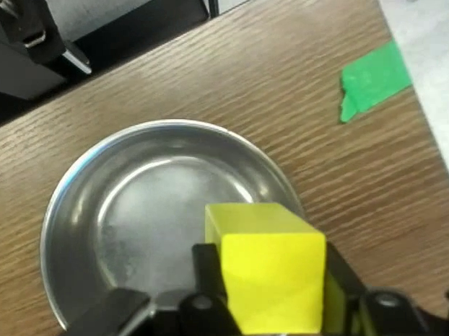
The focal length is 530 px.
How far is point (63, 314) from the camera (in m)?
0.236
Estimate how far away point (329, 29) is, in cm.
26.1
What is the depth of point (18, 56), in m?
0.671
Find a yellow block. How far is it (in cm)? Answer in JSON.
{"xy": [270, 245], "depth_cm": 15.3}
